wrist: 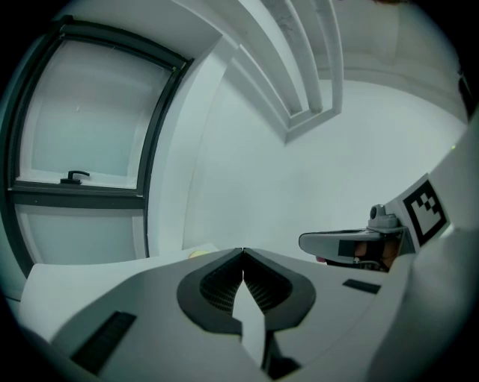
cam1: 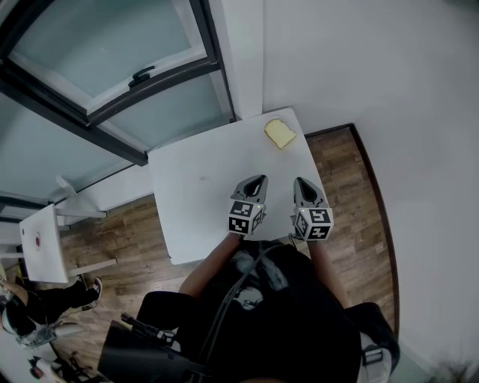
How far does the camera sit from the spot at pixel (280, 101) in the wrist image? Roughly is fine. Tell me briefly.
811 millimetres or so.
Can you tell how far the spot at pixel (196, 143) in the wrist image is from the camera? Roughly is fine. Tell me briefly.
Around 394 millimetres.
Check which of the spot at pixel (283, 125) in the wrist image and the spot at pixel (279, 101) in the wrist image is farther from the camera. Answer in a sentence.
The spot at pixel (283, 125) in the wrist image, it's more distant.
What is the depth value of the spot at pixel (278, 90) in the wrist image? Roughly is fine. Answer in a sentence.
I'd say 732 millimetres.
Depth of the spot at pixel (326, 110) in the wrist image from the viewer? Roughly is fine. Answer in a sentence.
It's roughly 777 millimetres from the lens.
